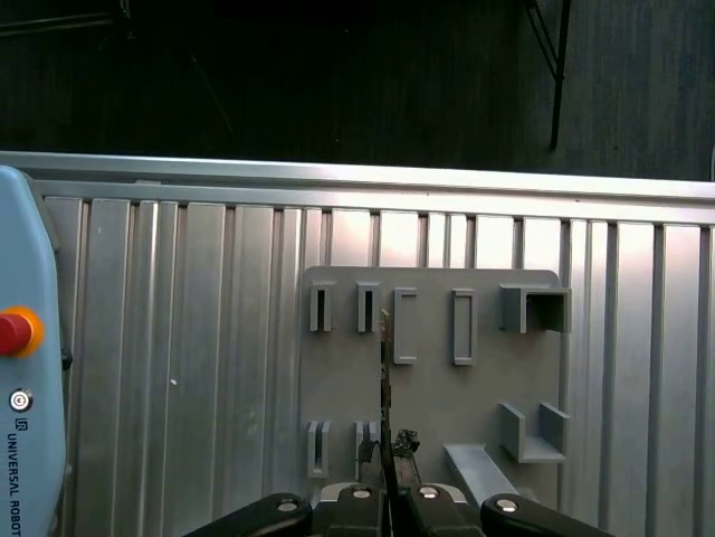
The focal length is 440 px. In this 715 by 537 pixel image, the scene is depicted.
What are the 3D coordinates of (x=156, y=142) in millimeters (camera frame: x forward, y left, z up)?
(1188, 537, 355)

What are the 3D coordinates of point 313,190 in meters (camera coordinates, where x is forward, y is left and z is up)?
(0.367, 0.035, 0.069)

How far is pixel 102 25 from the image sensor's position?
3.400 feet

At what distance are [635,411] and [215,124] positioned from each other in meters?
1.148

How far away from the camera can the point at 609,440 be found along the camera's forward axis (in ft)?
1.186

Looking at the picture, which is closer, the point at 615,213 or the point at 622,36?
the point at 615,213

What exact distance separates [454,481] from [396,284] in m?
0.165

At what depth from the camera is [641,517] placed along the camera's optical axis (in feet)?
1.184

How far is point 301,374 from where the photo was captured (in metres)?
0.357

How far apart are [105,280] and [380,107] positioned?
984 millimetres

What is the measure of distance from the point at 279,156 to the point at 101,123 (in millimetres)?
499

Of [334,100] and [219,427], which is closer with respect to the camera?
[219,427]

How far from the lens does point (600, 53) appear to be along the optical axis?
1214 millimetres

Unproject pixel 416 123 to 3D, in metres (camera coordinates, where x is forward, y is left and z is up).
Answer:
(1.189, -0.162, 0.405)

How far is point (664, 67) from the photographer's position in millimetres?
1217

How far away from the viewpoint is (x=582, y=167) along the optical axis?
119.2 centimetres

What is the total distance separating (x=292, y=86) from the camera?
3.908 feet

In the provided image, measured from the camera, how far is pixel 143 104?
1193mm

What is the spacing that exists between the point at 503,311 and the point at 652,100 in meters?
1.218

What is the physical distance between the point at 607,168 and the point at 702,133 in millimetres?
289

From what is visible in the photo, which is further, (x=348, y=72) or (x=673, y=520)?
(x=348, y=72)
